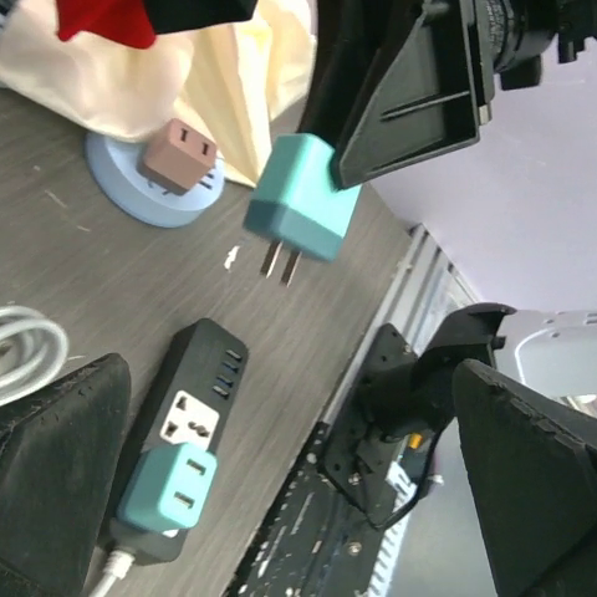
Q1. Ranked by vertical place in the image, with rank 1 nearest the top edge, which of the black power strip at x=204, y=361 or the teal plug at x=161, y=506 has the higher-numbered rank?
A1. the teal plug

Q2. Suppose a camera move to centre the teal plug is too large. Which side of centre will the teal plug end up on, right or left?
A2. right

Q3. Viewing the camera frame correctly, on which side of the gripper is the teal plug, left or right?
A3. left

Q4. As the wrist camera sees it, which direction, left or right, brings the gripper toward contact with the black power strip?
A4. left

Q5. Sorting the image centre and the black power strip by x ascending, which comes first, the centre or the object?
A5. the object

